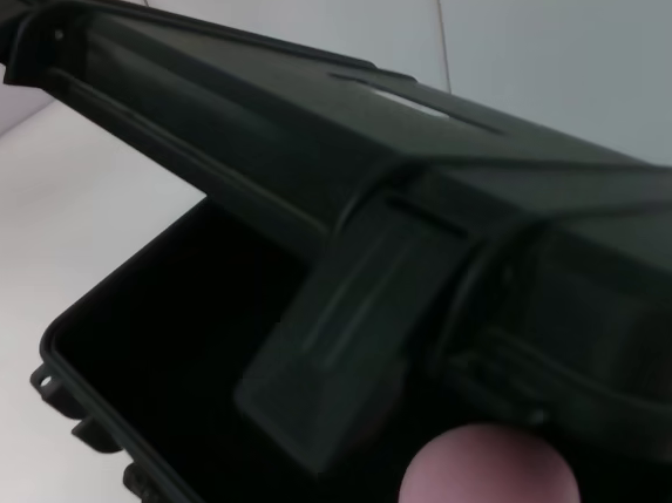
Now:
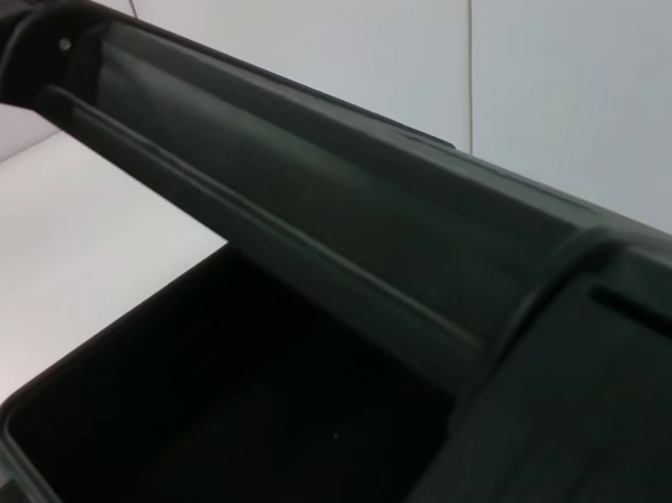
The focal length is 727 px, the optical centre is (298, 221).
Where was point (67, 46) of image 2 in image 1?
[60, 35]
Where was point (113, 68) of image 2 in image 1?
[96, 51]
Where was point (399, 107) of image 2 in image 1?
[384, 38]
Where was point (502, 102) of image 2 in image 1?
[475, 27]
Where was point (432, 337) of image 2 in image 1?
[310, 233]
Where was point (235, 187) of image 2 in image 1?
[187, 139]
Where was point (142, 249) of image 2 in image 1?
[160, 190]
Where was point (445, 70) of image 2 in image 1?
[421, 1]
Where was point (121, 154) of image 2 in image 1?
[107, 120]
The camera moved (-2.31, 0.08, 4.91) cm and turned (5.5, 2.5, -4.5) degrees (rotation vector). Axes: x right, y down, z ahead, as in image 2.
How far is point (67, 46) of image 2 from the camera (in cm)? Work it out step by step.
Same point in image 1: (60, 35)
Lens distortion: small
Corrected for the turn = (60, 35) rotated by (-5.5, -2.5, 4.5) degrees = (42, 86)
Parallax in y = 86 - 46 = 40 px
Pixels from centre = 86 - 221 = -135 px
Depth = (focal length · move down - pixels from centre · move ahead) / parallax = (727 · 0.08 - (-135) · 4.91) / 40 = (58.16 - (-662.85)) / 40 = 721.01 / 40 = 18.0 cm
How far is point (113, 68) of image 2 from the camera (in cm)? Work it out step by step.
Same point in image 1: (96, 51)
Lens distortion: small
Corrected for the turn = (96, 51) rotated by (-5.5, -2.5, 4.5) degrees = (77, 105)
Parallax in y = 105 - 68 = 37 px
Pixels from centre = 105 - 221 = -116 px
Depth = (focal length · move down - pixels from centre · move ahead) / parallax = (727 · 0.08 - (-116) · 4.91) / 37 = (58.16 - (-569.56)) / 37 = 627.72 / 37 = 17.0 cm
